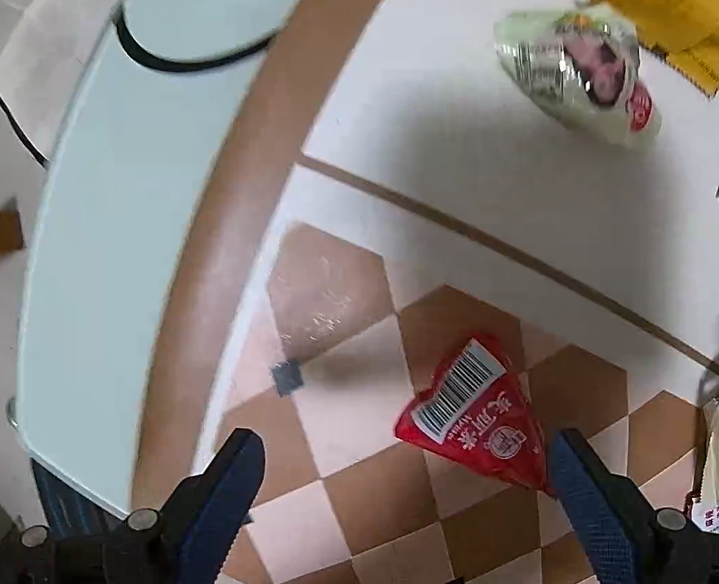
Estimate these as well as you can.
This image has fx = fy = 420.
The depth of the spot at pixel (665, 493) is 6.0 in.
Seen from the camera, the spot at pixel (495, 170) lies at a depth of 5.5 in.
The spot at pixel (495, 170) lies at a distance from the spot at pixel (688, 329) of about 4.3 in.
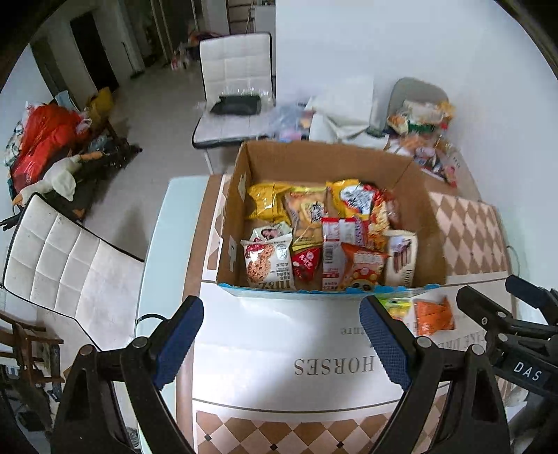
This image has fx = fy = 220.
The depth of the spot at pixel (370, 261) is 11.7 in.
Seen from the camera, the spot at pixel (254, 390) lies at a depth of 11.3 in.
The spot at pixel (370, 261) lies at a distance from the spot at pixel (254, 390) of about 11.1 in.
